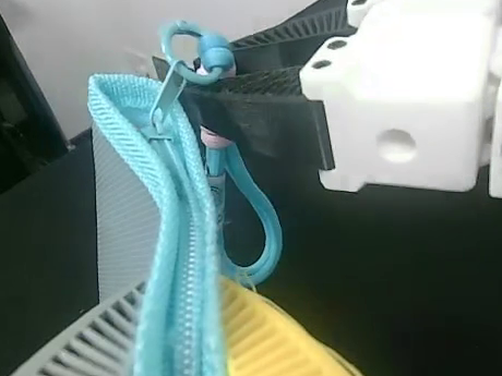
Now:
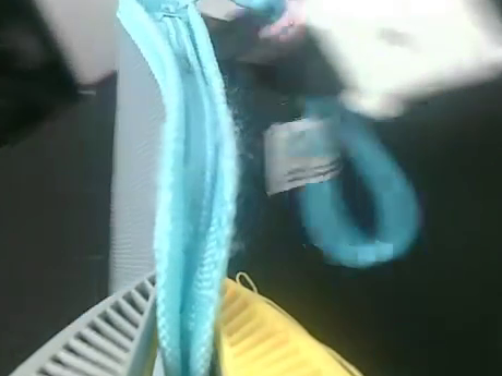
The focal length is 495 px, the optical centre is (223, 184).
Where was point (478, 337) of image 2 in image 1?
[423, 340]
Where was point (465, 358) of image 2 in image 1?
[413, 361]
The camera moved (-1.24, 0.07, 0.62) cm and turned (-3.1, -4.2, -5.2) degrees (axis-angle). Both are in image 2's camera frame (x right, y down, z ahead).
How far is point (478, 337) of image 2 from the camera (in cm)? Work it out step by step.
Match in image 1: (423, 340)
Lens distortion: small
With the camera's turn undone = (423, 340) rotated by (3.1, 4.2, 5.2) degrees = (449, 335)
Parallax in x = 449 - 478 = -29 px
Pixels from centre = 449 - 223 = 226 px
Depth = (focal length · move right - pixels from centre · move ahead) / parallax = (495 · (-1.24) - 226 · 0.62) / (-29) = (-613.8 - 140.12) / (-29) = -753.92 / (-29) = 26.0 cm
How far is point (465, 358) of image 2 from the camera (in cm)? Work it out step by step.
Match in image 1: (413, 361)
Lens distortion: small
With the camera's turn undone = (413, 361) rotated by (3.1, 4.2, 5.2) degrees = (436, 354)
Parallax in x = 436 - 465 = -29 px
Pixels from centre = 436 - 223 = 213 px
Depth = (focal length · move right - pixels from centre · move ahead) / parallax = (495 · (-1.24) - 213 · 0.62) / (-29) = (-613.8 - 132.06) / (-29) = -745.86 / (-29) = 25.7 cm
